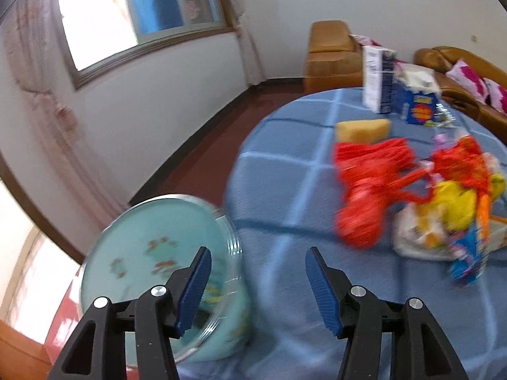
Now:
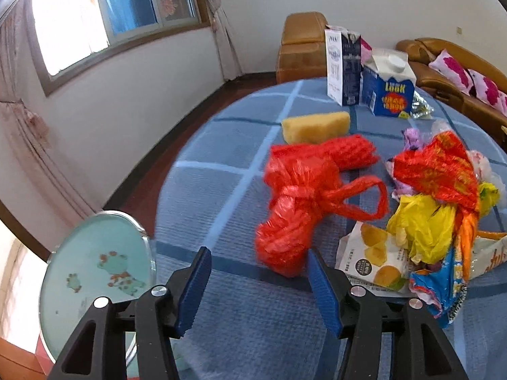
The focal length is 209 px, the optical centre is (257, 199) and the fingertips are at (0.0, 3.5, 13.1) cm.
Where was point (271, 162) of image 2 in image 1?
[338, 157]
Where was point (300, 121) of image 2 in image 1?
[352, 124]
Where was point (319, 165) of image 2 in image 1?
[385, 161]
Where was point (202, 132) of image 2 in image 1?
[261, 129]
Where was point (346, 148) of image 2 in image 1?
[396, 148]
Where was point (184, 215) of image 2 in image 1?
[264, 196]
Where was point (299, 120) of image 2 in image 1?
[351, 124]
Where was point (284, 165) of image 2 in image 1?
[356, 160]
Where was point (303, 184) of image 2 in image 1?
[375, 175]
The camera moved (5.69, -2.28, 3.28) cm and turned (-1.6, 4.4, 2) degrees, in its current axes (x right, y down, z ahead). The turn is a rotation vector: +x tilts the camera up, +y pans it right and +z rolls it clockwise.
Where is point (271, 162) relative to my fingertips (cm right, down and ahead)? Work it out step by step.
Match in image 1: (338, 157)
Lens distortion: too large to triangulate
Depth ≈ 16.9 cm
Right of the camera = (x - centre x) × depth / focal length = (271 - 257) × 16.9 / 209 = 1.1 cm
Down from the camera = (y - centre y) × depth / focal length = (162 - 199) × 16.9 / 209 = -3.0 cm
Offset = (right, down, depth) - fingertips = (1.1, -3.0, 16.9) - (0.0, 3.5, 13.1) = (1.1, -6.5, 3.8) cm
If I closed now, would that point be between the fingertips? no
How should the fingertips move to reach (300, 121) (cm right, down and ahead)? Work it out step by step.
Match in image 1: (352, 124)
Lens distortion: too large to triangulate
Depth ≈ 22.4 cm
Right of the camera ≈ 4.9 cm
Down from the camera ≈ -9.0 cm
Offset = (right, down, depth) - fingertips = (4.9, -9.0, 22.4) - (0.0, 3.5, 13.1) = (4.9, -12.5, 9.3) cm
If I closed now, would that point be between the fingertips? no
